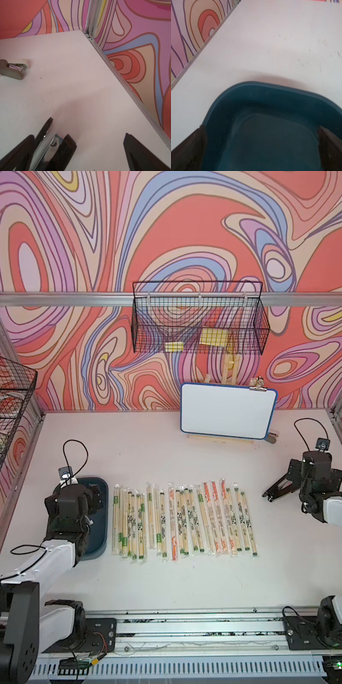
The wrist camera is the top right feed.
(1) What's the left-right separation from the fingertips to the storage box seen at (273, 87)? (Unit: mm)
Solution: Right 18 millimetres
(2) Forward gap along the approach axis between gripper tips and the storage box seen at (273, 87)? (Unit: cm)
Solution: Around 6.5 centimetres
